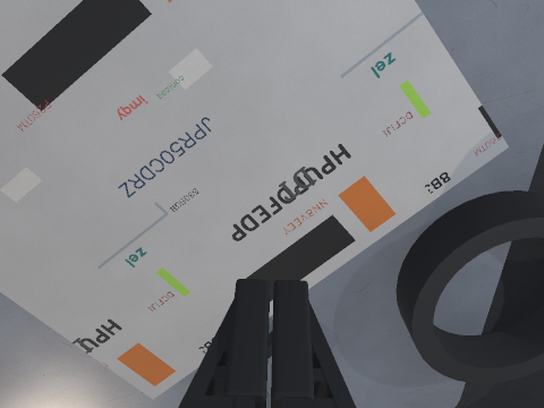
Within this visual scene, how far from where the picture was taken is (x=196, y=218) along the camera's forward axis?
273mm

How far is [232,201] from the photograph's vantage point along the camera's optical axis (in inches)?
10.68

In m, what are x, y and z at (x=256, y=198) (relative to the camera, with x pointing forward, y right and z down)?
(0.272, -0.007, -0.002)

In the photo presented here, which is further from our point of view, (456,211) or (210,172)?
(456,211)

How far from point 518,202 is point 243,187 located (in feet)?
0.398

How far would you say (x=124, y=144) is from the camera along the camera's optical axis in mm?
252

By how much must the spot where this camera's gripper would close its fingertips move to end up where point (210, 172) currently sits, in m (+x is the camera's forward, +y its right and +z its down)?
(0.112, -0.025, -0.034)

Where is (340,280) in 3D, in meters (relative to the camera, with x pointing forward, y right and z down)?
(0.301, 0.032, 0.036)

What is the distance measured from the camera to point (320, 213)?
280mm

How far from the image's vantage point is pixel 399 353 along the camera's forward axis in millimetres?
330

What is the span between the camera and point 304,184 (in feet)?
0.892

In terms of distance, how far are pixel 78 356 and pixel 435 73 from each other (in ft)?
0.676

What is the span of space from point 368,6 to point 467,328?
0.580 ft

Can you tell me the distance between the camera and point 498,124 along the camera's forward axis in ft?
0.886

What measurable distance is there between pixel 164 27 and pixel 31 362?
0.561 feet

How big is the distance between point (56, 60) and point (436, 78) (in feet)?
0.482

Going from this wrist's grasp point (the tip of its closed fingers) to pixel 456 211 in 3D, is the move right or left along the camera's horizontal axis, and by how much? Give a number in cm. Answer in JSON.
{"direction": "right", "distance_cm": 8.3}

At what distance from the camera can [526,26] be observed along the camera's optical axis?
0.250m

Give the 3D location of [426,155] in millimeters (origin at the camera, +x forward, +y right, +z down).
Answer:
(273, 67, -21)

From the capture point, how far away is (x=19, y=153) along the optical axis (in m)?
0.248

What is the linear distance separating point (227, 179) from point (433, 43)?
0.324ft
